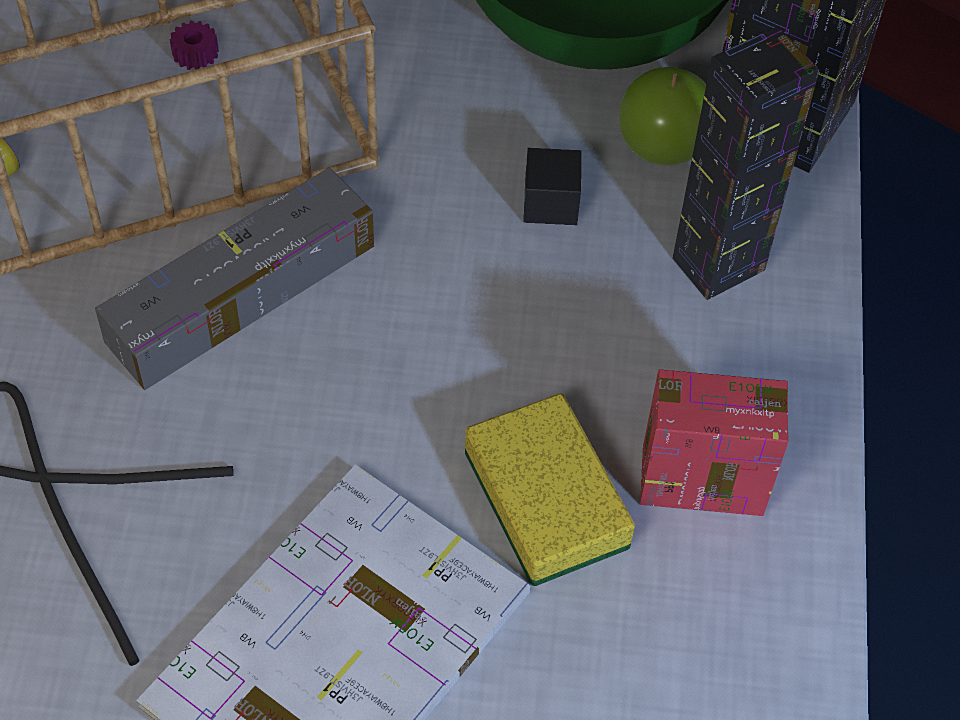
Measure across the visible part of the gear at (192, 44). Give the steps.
True span ≈ 3.1 cm
Endpoints: (171, 47), (217, 41)
Span in pixels = √((217 − 171)² + (47 − 41)²) = 46 px
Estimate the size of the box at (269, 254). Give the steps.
True span ≈ 17.8 cm
Endpoints: (113, 353), (360, 198)
Span in pixels = √((360 − 113)² + (353 − 198)²) = 292 px
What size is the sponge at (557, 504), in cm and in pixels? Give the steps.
True span ≈ 10.1 cm
Endpoints: (511, 411), (588, 565)
Span in pixels = √((588 − 511)² + (565 − 411)²) = 172 px
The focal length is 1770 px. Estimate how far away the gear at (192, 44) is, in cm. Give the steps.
Depth = focal length × true span ÷ span in pixels = 1770 × 3.1 ÷ 46 = 119.3 cm
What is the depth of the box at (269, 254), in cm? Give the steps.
Depth = focal length × true span ÷ span in pixels = 1770 × 17.8 ÷ 292 = 107.9 cm
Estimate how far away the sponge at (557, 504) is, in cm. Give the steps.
Depth = focal length × true span ÷ span in pixels = 1770 × 10.1 ÷ 172 = 103.9 cm
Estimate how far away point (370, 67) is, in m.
1.081
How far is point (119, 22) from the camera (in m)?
1.215
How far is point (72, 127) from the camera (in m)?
1.024
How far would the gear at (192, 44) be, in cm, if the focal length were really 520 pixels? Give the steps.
Depth = focal length × true span ÷ span in pixels = 520 × 3.1 ÷ 46 = 35.0 cm
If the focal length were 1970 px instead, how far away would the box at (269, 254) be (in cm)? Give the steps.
Depth = focal length × true span ÷ span in pixels = 1970 × 17.8 ÷ 292 = 120.1 cm
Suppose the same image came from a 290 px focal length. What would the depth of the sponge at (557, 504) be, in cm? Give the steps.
Depth = focal length × true span ÷ span in pixels = 290 × 10.1 ÷ 172 = 17.0 cm
